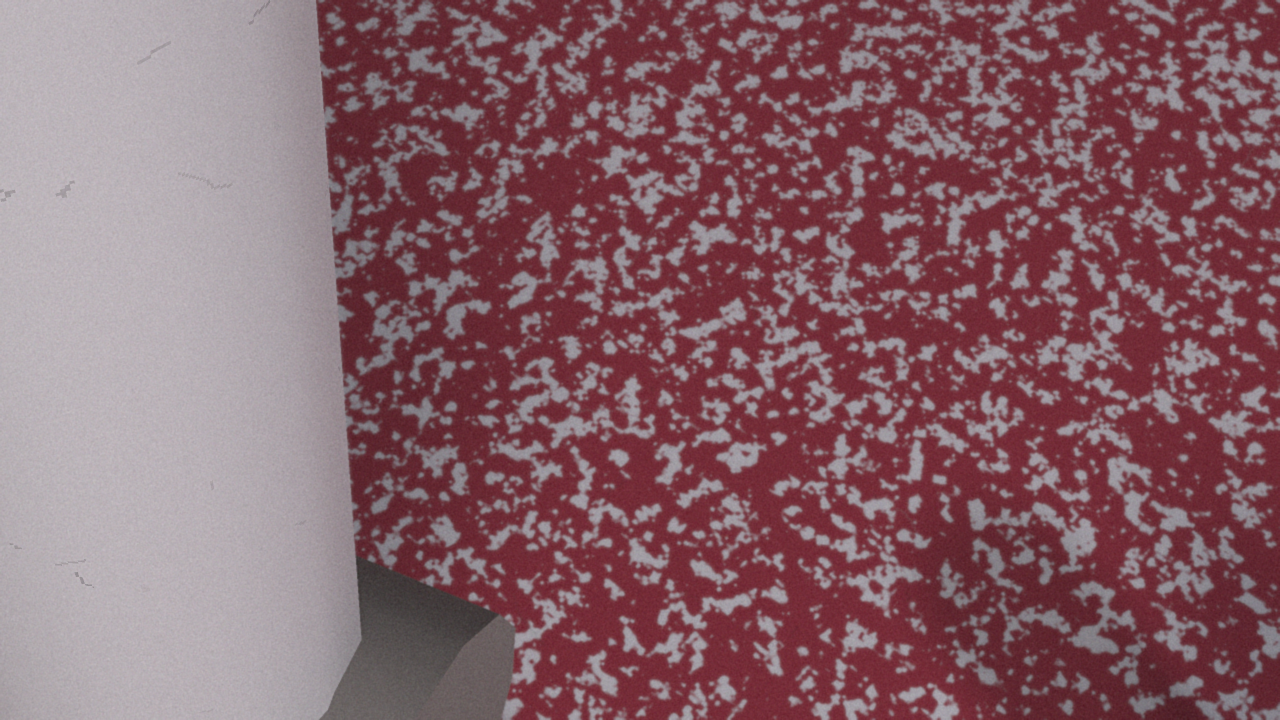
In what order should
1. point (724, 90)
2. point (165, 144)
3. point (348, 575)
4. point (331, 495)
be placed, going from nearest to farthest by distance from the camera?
1. point (165, 144)
2. point (331, 495)
3. point (348, 575)
4. point (724, 90)

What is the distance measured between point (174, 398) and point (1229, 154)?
1.715 ft

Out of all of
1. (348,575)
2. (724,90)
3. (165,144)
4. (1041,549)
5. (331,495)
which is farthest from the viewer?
(724,90)

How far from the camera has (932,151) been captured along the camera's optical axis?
2.006 ft

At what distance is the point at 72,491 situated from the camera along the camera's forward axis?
0.601 feet

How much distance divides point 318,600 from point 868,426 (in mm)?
343

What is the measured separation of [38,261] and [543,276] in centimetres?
42.6

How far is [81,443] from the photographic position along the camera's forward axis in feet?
0.58

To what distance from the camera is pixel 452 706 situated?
11.05 inches

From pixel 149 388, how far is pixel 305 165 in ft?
0.10

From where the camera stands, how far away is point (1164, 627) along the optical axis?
0.52 metres

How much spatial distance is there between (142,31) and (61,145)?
14mm

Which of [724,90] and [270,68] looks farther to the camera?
[724,90]

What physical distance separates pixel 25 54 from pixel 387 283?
17.40 inches

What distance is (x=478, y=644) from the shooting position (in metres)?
0.28

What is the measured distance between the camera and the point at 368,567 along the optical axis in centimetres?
29.2

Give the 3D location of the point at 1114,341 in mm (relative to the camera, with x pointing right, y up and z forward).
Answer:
(170, 7, 571)

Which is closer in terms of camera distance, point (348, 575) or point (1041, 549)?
point (348, 575)

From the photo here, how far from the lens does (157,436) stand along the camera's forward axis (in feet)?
0.60

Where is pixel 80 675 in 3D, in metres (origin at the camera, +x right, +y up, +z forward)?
(-0.076, -0.043, 0.215)

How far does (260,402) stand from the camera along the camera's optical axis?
19.2 centimetres

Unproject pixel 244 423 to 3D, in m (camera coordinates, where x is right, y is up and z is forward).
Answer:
(-0.048, -0.008, 0.192)

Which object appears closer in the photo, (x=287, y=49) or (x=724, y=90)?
(x=287, y=49)
